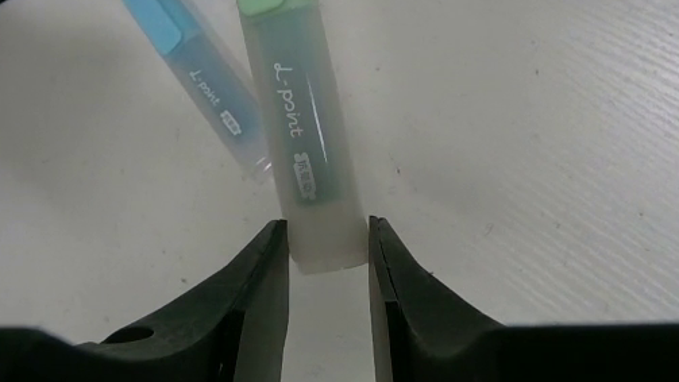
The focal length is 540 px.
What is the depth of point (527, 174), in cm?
20.7
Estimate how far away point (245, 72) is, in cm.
25.1
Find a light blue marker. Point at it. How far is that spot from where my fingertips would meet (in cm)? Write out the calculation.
Where the fingertips would meet: pixel (330, 230), depth ≈ 14.9 cm
Light blue marker: pixel (177, 35), depth ≈ 24.5 cm
Ahead = object depth − fingertip depth = 24.5 − 14.9 = 9.6 cm
Right of the fingertips ≈ -7.4 cm
Down from the fingertips ≈ -7.7 cm
Distance = √(ahead² + right² + down²) = √(9.6² + (-7.4)² + (-7.7)²) = 14.4 cm
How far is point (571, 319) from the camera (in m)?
0.20
